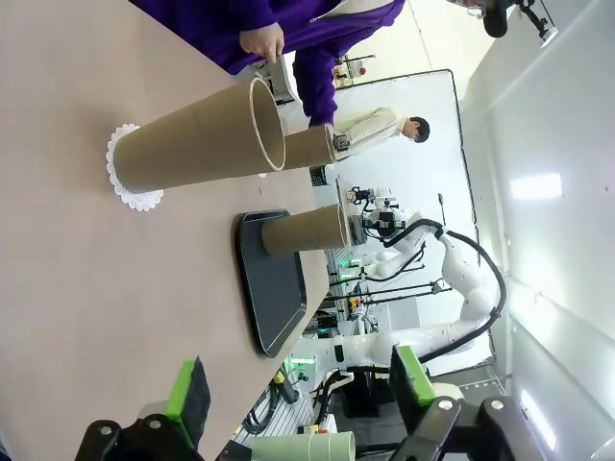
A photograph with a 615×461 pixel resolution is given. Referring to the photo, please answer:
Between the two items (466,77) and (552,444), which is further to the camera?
(466,77)

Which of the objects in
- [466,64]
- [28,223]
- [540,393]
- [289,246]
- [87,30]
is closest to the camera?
[28,223]

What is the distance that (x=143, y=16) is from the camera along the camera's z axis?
0.357 meters

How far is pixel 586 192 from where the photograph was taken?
1820 millimetres

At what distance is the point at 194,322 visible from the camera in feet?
1.336

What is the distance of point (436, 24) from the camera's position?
4.386 m

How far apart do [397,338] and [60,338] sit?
3.202 ft

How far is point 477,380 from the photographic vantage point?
12.313 feet

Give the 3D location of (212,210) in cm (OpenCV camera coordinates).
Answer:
(-13.1, -4.0, 50.2)

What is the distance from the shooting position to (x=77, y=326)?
23.4 cm

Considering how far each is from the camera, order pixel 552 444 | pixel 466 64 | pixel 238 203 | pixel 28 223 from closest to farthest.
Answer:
1. pixel 28 223
2. pixel 238 203
3. pixel 552 444
4. pixel 466 64

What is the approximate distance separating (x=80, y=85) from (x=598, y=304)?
2.791m

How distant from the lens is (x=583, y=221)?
1.912 metres

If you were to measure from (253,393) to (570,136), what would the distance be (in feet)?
8.644

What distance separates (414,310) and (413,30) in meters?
4.293

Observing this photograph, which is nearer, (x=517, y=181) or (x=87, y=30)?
(x=87, y=30)

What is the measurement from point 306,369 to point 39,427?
0.995 metres

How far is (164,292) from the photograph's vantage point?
1.182ft

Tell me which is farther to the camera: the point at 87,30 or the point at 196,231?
the point at 196,231

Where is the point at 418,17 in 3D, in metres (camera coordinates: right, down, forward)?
(1.809, -3.410, 4.443)

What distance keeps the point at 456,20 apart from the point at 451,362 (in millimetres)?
4870

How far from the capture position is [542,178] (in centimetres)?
248.3

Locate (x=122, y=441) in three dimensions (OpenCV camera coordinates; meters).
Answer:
(-0.054, 0.061, 0.082)
